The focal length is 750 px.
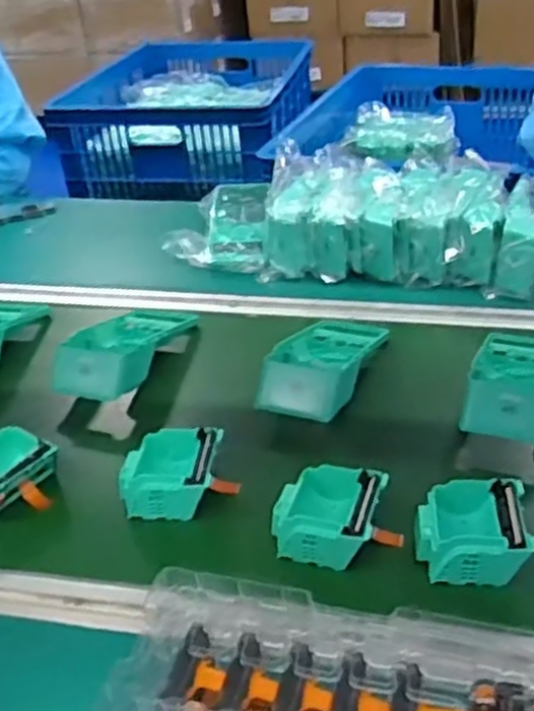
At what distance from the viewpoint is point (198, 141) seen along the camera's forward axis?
5.550 feet

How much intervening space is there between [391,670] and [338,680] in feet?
0.103

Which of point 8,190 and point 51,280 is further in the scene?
point 8,190

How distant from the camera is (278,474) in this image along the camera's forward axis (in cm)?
66.9

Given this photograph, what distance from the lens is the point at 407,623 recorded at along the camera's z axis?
1.474ft

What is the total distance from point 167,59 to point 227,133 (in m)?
0.866

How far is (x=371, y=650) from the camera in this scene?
0.445 meters

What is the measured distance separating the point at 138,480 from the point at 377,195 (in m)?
0.539

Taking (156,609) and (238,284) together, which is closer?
(156,609)

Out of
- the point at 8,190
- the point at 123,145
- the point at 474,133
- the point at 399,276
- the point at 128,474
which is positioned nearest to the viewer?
the point at 128,474

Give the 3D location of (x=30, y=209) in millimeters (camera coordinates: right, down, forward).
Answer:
(-386, -240, 1274)

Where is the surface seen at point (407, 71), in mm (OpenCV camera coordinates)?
(365, -736, 1947)

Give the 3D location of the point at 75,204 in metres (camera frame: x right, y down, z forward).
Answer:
(-0.312, -0.248, 1.267)

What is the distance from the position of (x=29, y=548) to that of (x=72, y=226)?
671mm

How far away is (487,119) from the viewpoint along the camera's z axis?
1894mm

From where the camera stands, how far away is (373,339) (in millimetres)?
817

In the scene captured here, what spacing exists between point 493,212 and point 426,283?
11.9cm

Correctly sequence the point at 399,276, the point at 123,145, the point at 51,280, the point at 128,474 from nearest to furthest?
the point at 128,474
the point at 399,276
the point at 51,280
the point at 123,145

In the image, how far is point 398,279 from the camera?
0.967 m

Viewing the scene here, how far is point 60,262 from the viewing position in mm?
1143

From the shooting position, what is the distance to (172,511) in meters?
0.625

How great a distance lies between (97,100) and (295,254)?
1.257 meters
